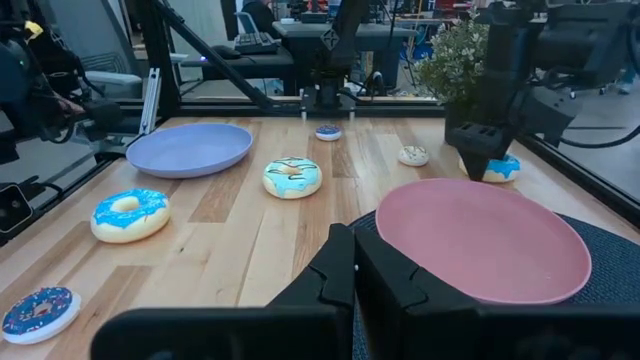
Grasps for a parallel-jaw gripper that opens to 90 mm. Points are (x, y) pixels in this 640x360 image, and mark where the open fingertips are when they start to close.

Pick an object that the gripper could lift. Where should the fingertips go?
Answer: [[259, 185], [324, 182]]

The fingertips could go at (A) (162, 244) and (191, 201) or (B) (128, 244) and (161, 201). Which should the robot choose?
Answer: B

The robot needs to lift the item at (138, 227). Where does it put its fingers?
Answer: [[89, 235], [175, 209]]

